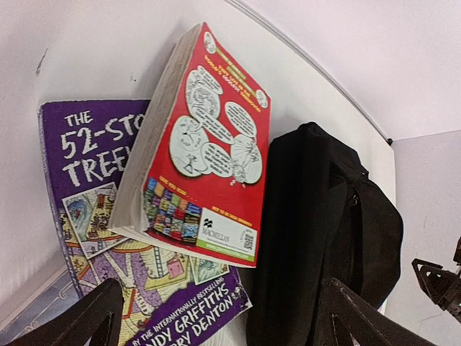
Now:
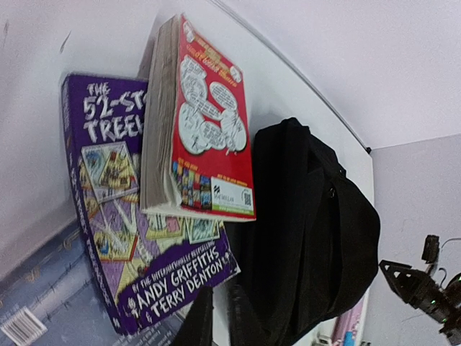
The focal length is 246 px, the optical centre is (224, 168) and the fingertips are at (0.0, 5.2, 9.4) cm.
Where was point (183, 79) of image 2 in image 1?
[191, 89]
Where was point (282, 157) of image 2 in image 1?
[300, 173]
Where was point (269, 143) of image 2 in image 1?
[284, 154]
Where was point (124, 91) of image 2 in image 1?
[110, 118]
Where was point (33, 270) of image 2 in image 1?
[31, 323]
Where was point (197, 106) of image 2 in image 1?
[204, 122]
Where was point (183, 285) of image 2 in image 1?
[188, 330]
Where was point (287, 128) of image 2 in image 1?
[305, 137]
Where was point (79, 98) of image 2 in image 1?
[56, 133]
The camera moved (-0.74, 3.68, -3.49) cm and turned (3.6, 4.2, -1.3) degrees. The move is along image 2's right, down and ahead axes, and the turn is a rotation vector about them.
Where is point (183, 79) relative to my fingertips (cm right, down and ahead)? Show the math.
In image 1: (191, 89)
Lens distortion: too large to triangulate
Estimated depth ≈ 20.4 cm
Right of the camera ≈ -3.6 cm
Down from the camera ≈ -7.8 cm
From the fingertips = (right, down, depth) - fingertips = (-3.6, -7.8, 20.4) - (0.0, 5.2, 9.4) = (-3.6, -13.0, 11.0) cm
Would the fingertips close on that exact spot? no
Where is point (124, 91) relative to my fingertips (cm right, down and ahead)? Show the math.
In image 1: (110, 118)
Lens distortion: large, but it has little effect on this depth
Corrected for the turn = (110, 118) rotated by (-3.6, -4.2, 1.3) degrees = (90, 130)
Parallax in y = 130 - 91 = 39 px
Pixels from centre = 130 - 168 = -38 px
Depth = (focal length * move down - pixels from centre * move ahead) / parallax = (246 * 3.68 - (-38) * (-3.49)) / 39 = (905.28 - 132.62) / 39 = 772.66 / 39 = 19.8 cm
Right of the camera ≈ -8.9 cm
Down from the camera ≈ -6.8 cm
From the fingertips = (right, down, depth) - fingertips = (-8.9, -6.8, 19.8) - (0.0, 5.2, 9.4) = (-8.9, -12.0, 10.4) cm
Would the fingertips close on that exact spot? no
